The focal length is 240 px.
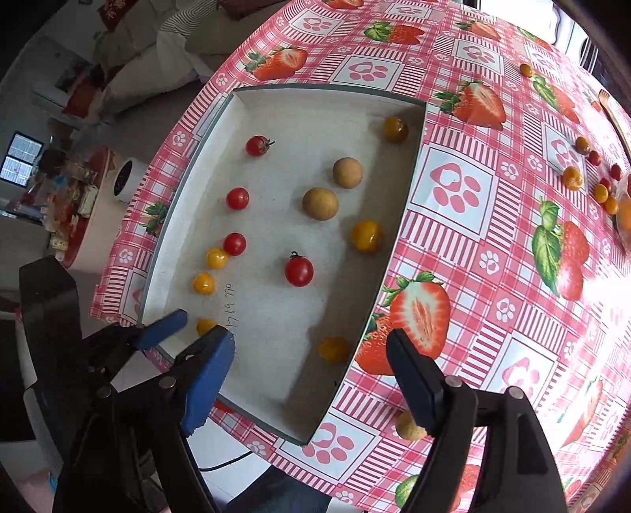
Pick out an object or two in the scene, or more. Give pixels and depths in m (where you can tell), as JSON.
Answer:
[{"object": "tablecloth", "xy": [493, 221], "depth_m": 0.153}, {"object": "longan", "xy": [410, 426]}, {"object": "shallow white tray", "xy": [398, 221]}, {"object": "table", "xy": [465, 253], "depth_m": 0.159}]

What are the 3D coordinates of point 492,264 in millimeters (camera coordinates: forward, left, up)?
(150, -143, 4)

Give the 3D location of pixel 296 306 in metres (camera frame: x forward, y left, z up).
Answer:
(0.190, 0.010, -0.029)

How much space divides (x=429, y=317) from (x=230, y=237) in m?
0.171

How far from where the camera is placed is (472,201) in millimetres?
160

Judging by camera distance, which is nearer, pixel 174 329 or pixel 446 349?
pixel 446 349

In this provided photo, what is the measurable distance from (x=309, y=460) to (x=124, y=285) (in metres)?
0.283

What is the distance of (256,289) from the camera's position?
0.202 metres

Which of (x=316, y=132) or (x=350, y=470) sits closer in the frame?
(x=350, y=470)

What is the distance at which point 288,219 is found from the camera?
0.660ft

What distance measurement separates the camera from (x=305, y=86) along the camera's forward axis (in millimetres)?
184

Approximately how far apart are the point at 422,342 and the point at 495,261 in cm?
8.7

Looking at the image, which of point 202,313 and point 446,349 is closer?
point 446,349

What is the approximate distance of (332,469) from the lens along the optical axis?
0.163 metres

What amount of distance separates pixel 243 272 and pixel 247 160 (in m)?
0.115

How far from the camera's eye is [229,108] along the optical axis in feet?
0.718

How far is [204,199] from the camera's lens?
237mm

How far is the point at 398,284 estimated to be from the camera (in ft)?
0.569
